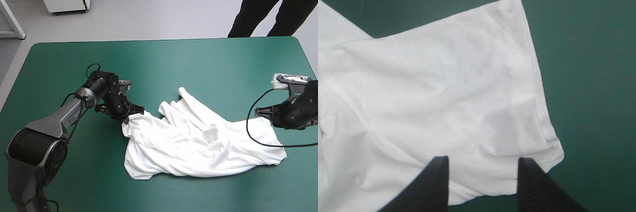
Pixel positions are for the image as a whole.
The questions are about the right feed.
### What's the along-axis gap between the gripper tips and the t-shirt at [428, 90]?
Something like 15.3 centimeters.

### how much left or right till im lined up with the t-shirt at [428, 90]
It's 5.0 centimeters to the left.

